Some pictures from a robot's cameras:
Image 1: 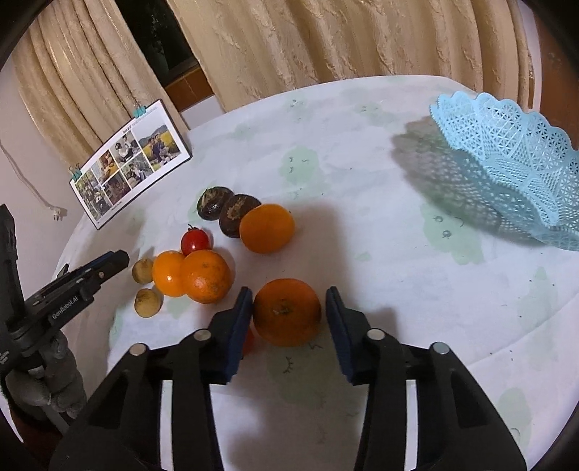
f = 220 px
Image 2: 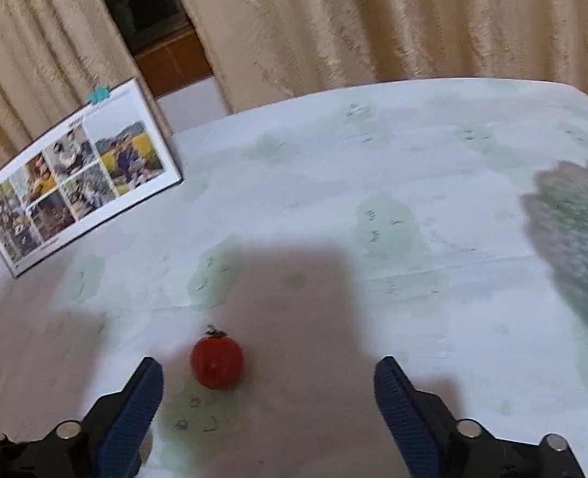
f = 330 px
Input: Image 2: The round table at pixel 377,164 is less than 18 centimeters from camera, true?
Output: No
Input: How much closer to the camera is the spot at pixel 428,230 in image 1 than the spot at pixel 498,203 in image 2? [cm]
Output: 7.3 centimeters
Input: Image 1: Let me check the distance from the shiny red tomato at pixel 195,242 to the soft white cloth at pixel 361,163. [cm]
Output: 17.5 centimeters
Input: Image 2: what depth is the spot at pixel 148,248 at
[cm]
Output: 28.9 centimeters
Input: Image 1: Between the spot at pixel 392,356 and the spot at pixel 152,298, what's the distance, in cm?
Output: 19.0 centimeters
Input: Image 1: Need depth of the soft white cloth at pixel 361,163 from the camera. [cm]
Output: 20.6 centimeters
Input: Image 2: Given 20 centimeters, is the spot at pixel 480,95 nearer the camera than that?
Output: No
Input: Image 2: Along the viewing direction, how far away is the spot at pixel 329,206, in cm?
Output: 25.8 centimeters
